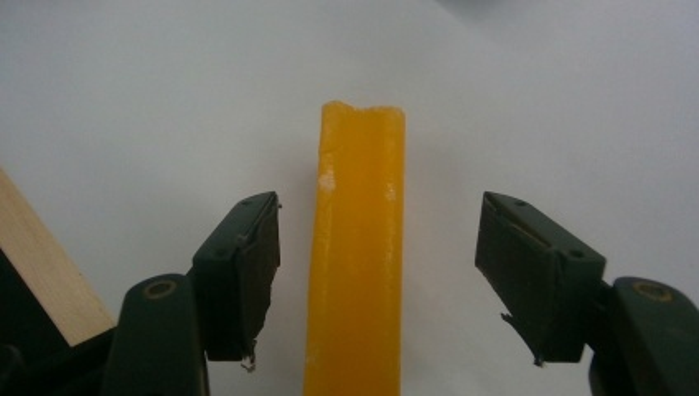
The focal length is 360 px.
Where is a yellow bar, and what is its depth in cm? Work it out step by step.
Location: (353, 342)
Endpoints: (314, 249), (402, 250)
Span in pixels = sqrt((402 - 314)^2 + (250 - 249)^2) = 88 px
Physical span: about 2.7 cm
Depth = focal length * physical span / span in pixels = 360 * 2.7 / 88 = 11.0 cm
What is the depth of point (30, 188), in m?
0.177
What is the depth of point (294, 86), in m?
0.192
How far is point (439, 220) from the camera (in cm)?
17.9
